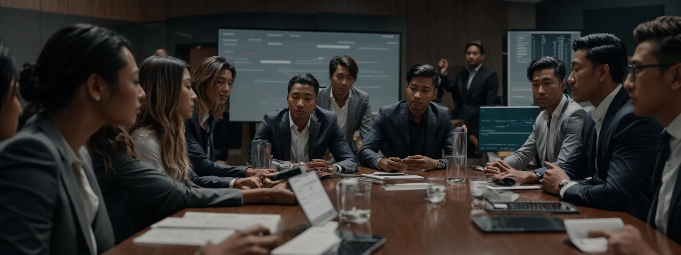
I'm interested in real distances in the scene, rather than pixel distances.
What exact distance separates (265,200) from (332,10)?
4965mm

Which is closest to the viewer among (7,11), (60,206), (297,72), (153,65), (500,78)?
(60,206)

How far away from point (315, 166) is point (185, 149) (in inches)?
30.8

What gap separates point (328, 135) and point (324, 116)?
0.14 metres

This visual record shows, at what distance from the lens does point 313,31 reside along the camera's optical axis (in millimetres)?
5918

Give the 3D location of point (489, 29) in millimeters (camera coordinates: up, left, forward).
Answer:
(1354, -2050, 7121)

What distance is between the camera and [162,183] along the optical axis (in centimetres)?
178

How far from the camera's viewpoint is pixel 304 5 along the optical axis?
256 inches

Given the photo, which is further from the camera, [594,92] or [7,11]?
[7,11]

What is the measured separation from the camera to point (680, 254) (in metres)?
1.25

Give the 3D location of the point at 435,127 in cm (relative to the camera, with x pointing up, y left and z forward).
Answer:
(0, -65, 353)

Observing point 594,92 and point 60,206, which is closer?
point 60,206

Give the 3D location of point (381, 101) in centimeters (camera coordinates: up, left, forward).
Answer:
(31, -48, 612)

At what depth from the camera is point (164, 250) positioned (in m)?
1.27

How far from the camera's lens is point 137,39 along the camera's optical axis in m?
6.16

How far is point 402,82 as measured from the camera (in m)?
6.55

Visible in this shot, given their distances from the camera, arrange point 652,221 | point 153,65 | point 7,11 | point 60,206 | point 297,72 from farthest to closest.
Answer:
point 297,72 > point 7,11 > point 153,65 > point 652,221 > point 60,206

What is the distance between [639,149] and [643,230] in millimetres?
451

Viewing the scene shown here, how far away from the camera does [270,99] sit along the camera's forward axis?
585 centimetres

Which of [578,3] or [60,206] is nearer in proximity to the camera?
[60,206]

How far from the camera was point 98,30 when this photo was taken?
141 centimetres

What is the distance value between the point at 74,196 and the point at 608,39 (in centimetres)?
231

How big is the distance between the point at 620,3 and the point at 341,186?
6.31 m
